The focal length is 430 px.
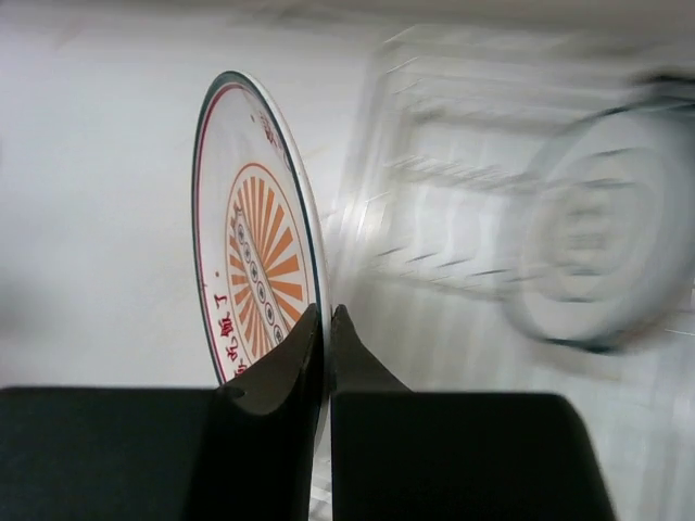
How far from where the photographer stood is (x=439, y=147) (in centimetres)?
45.0

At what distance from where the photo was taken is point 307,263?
16.7 centimetres

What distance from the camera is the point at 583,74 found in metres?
0.42

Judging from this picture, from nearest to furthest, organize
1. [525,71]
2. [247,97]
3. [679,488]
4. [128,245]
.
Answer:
[247,97] < [679,488] < [525,71] < [128,245]

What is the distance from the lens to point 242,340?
0.818 ft

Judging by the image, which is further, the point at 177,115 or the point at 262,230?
the point at 177,115

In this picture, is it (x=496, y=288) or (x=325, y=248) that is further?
(x=325, y=248)

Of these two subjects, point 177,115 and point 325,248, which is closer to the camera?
point 325,248

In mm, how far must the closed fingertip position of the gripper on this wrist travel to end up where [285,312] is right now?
47

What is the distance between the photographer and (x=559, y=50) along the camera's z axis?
0.43 m

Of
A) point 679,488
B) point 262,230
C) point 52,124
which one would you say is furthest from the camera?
point 52,124

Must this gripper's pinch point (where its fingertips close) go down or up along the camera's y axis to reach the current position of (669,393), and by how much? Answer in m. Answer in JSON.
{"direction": "down", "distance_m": 0.096}

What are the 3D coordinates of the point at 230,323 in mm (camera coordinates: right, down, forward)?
(-72, 35, 261)

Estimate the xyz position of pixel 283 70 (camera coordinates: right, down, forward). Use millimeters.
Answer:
(-76, -236, 506)

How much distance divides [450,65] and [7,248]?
2.016 feet

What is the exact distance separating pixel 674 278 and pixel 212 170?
0.916 ft

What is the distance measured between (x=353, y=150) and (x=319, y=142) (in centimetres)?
4.1

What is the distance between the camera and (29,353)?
540 mm

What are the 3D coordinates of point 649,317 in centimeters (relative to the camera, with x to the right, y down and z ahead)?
(19.0, 3.2, 26.4)

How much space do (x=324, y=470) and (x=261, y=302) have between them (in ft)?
0.55

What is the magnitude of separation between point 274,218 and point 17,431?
16.3 centimetres

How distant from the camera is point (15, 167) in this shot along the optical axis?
584mm

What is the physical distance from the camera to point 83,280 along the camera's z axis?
534 millimetres

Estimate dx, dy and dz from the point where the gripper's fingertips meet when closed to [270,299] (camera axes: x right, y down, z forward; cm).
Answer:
(-3.1, -0.1, 5.7)

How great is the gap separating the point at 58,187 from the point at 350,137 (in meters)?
0.40

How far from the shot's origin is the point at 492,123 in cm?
44.0

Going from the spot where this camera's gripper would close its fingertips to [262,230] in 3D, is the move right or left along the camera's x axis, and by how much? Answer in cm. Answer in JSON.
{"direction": "left", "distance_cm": 3.5}
